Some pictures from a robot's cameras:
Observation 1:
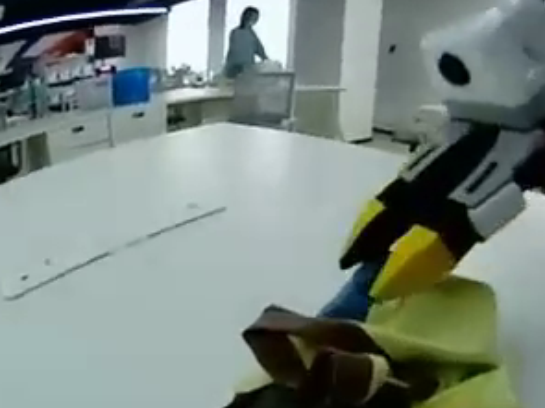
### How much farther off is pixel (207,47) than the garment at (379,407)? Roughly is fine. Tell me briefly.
640 centimetres behind.

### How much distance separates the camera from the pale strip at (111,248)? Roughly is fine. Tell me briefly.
It's about 41 centimetres away.

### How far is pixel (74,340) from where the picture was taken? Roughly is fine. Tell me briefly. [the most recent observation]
I'd say 27 centimetres.

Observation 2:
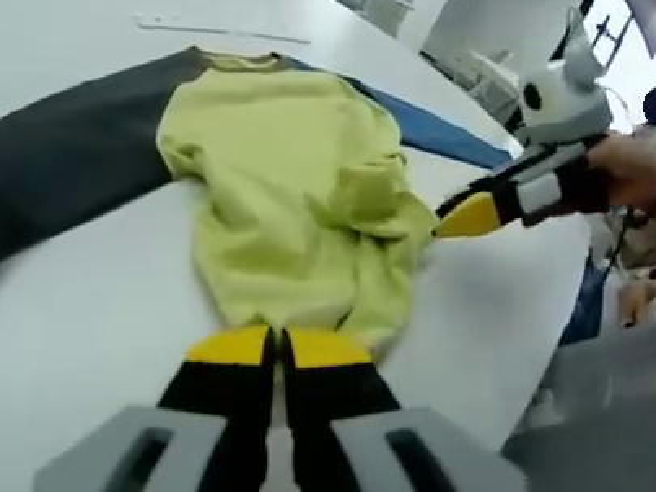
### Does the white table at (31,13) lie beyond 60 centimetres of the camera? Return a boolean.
False

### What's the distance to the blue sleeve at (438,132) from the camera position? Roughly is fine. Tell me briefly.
The camera is 47 centimetres from the blue sleeve at (438,132).

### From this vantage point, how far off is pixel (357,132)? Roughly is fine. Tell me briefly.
Roughly 33 centimetres from the viewpoint.

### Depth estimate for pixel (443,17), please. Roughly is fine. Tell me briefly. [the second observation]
That's 430 centimetres.

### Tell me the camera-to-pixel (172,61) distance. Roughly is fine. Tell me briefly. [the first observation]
Close to 691 centimetres.

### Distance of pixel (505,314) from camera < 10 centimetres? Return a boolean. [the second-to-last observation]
False

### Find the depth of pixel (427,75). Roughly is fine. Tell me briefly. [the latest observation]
Pixel (427,75) sits about 71 centimetres away.

